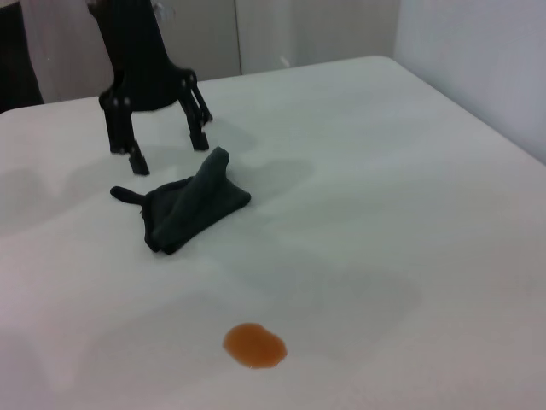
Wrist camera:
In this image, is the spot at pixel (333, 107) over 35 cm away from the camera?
Yes.
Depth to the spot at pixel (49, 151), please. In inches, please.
24.3 in.
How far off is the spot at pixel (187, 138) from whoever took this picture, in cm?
63.1 cm.
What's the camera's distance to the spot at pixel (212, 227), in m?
0.494 m.
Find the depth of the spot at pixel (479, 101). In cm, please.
65.2 cm.
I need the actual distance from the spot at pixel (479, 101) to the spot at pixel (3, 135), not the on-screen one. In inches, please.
23.4 in.
